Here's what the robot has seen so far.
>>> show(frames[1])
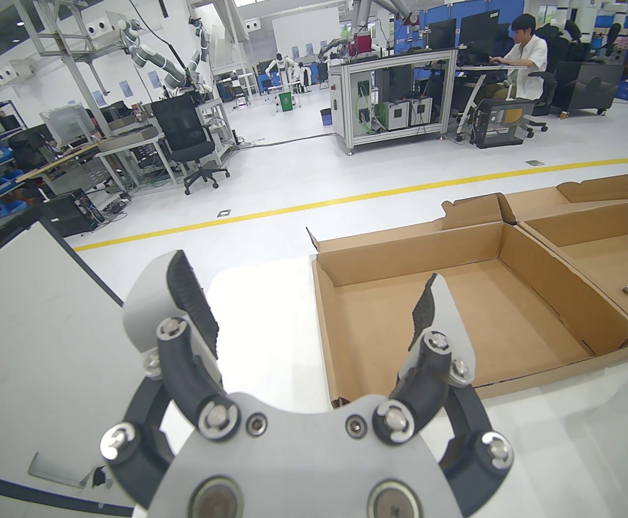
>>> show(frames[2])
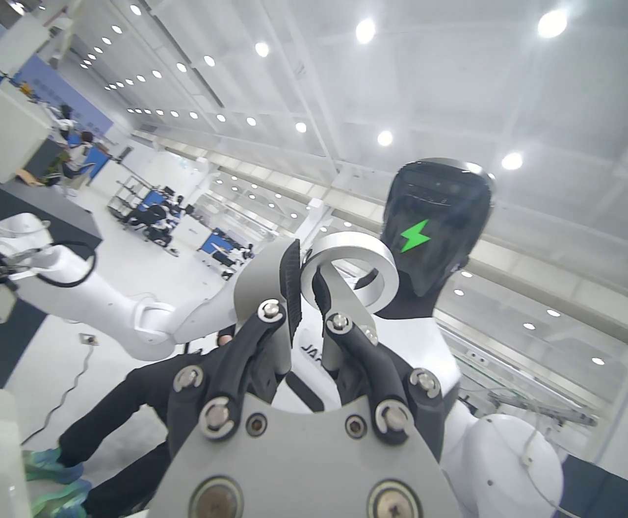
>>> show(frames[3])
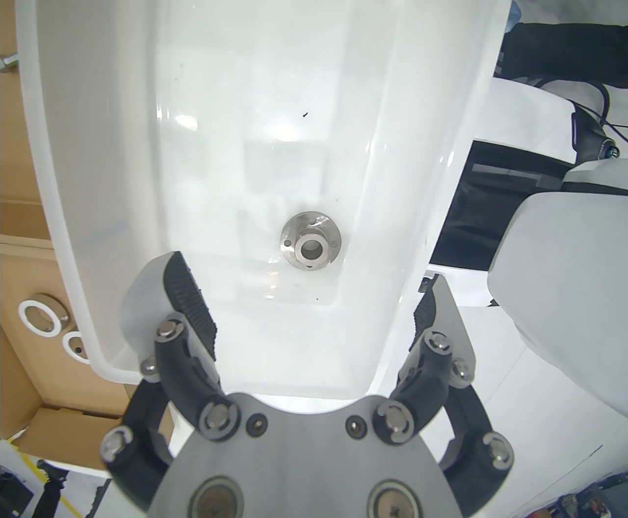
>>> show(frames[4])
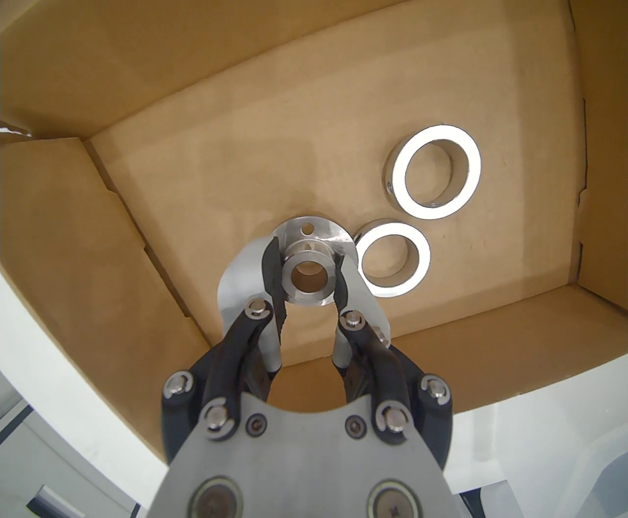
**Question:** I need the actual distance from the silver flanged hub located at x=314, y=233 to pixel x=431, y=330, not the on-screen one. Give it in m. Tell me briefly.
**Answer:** Somewhere around 0.12 metres.

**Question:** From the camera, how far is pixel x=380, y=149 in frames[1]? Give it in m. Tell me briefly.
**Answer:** The depth is 2.89 metres.

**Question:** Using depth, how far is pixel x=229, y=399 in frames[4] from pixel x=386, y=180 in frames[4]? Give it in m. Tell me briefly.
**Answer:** Close to 0.13 metres.

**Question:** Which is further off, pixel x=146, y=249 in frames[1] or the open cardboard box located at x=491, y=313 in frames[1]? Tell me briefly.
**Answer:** It would be pixel x=146, y=249 in frames[1].

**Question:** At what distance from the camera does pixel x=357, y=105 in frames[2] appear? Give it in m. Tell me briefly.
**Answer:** 3.94 metres from the camera.

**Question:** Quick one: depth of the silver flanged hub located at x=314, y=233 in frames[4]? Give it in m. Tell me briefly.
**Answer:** It's 0.14 metres away.

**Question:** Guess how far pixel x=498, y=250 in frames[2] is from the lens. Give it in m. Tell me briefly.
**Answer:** I'd estimate 4.76 metres.

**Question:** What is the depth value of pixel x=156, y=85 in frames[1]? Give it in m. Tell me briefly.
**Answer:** That's 3.37 metres.

